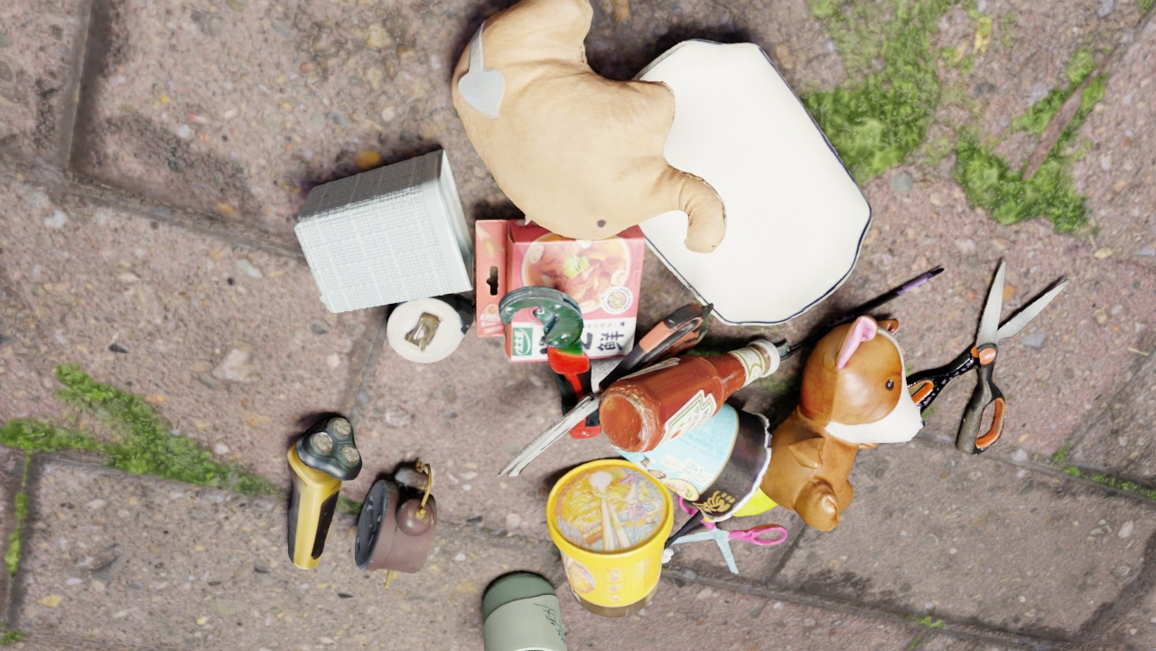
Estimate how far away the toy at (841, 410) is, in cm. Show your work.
Edge pixels: (898, 326), (761, 483)
Actual size parallel to the image plane ≈ 18.9 cm
Apparent size = √((898 - 761)² + (483 - 326)²) = 208 px
Focal length ≈ 830 px
Distance = focal length × actual size / apparent size = 830 × 18.9 / 208 = 75.4 cm
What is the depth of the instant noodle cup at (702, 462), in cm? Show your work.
Edge pixels: (619, 449), (718, 521)
Actual size parallel to the image plane ≈ 11.2 cm
Apparent size = √((718 - 619)² + (521 - 449)²) = 122 px
Distance = focal length × actual size / apparent size = 830 × 11.2 / 122 = 76.2 cm
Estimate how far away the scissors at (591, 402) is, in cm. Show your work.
Edge pixels: (498, 474), (706, 304)
Actual size parallel to the image plane ≈ 22.7 cm
Apparent size = √((706 - 498)² + (474 - 304)²) = 269 px
Distance = focal length × actual size / apparent size = 830 × 22.7 / 269 = 70.0 cm
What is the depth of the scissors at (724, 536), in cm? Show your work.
Edge pixels: (673, 539), (785, 538)
Actual size parallel to the image plane ≈ 11.6 cm
Apparent size = √((785 - 673)² + (539 - 538)²) = 112 px
Distance = focal length × actual size / apparent size = 830 × 11.6 / 112 = 86.0 cm
